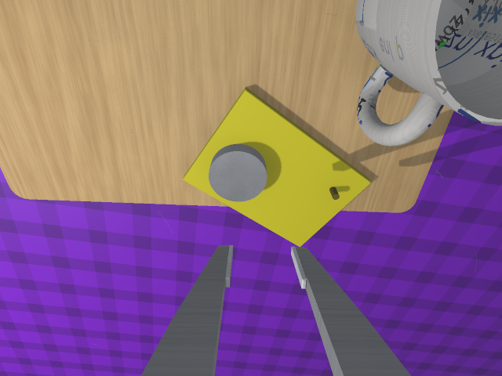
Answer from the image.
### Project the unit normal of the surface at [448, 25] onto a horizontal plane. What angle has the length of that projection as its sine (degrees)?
0

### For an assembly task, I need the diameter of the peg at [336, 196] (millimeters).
5

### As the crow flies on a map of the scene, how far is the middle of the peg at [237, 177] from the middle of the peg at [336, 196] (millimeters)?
74

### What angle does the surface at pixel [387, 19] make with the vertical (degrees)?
2

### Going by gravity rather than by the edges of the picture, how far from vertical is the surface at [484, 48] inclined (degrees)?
5

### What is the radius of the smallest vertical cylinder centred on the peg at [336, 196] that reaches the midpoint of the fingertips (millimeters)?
57

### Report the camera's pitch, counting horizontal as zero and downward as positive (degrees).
58

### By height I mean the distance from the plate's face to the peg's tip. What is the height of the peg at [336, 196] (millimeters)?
10

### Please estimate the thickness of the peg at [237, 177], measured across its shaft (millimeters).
41

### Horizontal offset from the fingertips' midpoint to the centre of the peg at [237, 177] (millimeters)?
17

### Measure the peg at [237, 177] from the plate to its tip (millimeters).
12

